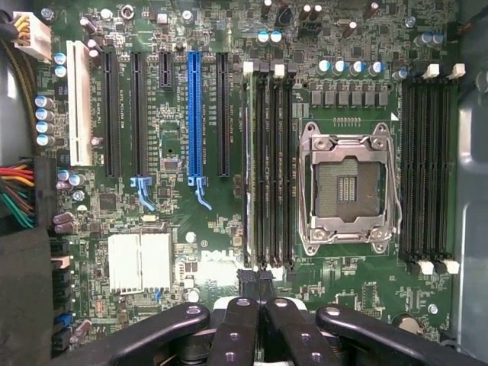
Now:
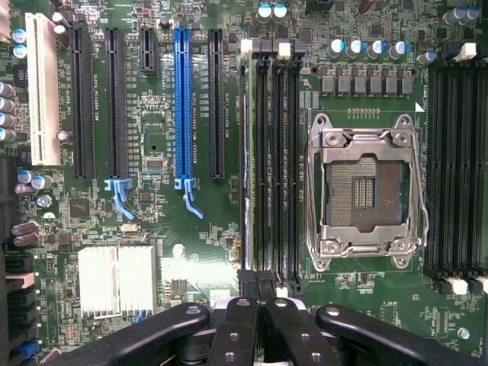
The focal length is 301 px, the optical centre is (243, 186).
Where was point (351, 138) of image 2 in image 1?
[336, 143]
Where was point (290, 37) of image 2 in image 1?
[285, 58]
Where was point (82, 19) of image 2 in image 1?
[111, 43]
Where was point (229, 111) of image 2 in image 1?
[233, 120]
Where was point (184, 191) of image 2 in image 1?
[196, 187]
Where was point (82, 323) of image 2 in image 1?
[109, 299]
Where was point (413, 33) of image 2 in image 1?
[389, 54]
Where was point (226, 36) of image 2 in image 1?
[230, 58]
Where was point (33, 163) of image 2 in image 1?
[72, 164]
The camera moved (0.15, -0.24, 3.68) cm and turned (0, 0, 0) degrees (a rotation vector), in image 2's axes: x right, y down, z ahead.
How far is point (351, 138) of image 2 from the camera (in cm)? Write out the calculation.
In image 1: (336, 143)
Lens distortion: small
Corrected for the turn = (336, 143) rotated by (0, 0, 0) degrees = (336, 143)
Shift in x = 336 - 351 = -15 px
Pixels from centre = 336 - 243 = 93 px
Depth = (focal length * move right - pixels from centre * move ahead) / shift = (301 * 0.15 - 93 * 3.68) / (-15) = (45.15 - 342.24) / (-15) = -297.09 / (-15) = 19.8 cm
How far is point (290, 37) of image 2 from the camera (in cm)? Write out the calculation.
In image 1: (285, 58)
Lens distortion: small
Corrected for the turn = (285, 58) rotated by (0, 0, 0) degrees = (285, 58)
Shift in y = 58 - 37 = 21 px
Pixels from centre = 58 - 186 = -128 px
Depth = (focal length * move down - pixels from centre * move ahead) / shift = (301 * (-0.24) - (-128) * 3.68) / 21 = (-72.24 - (-471.04)) / 21 = 398.8 / 21 = 19.0 cm
